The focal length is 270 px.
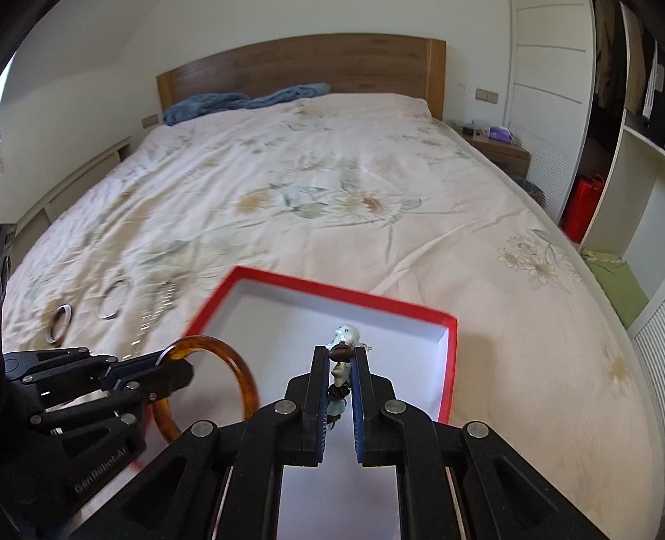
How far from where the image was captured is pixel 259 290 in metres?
0.250

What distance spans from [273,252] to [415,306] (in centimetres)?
18.6

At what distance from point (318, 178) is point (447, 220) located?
255 mm

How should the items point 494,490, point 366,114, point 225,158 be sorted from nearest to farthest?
point 494,490 → point 225,158 → point 366,114

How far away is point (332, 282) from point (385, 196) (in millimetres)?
221

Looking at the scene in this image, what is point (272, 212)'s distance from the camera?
403 mm

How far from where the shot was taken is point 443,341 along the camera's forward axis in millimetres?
207

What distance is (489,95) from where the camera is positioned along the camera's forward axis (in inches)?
49.88

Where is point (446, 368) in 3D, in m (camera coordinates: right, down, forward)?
(0.086, 0.074, 0.180)

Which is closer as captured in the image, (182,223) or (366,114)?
(182,223)

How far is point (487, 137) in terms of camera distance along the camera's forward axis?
4.196ft

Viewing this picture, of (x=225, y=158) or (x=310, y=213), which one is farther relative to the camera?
(x=225, y=158)

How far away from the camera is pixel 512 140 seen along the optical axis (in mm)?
1198

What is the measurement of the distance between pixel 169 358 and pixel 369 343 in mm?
158

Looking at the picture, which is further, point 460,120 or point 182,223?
point 460,120

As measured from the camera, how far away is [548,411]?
0.144 meters

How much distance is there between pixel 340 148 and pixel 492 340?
0.615 meters

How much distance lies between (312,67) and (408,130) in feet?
2.909

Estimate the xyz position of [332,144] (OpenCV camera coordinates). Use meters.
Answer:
(-0.002, -0.352, 0.695)

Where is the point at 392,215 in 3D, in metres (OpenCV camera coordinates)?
(0.086, -0.079, 0.373)

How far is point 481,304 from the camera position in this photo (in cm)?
23.4

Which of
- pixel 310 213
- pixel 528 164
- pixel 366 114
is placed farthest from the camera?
pixel 528 164

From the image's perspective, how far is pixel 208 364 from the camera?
0.210 m
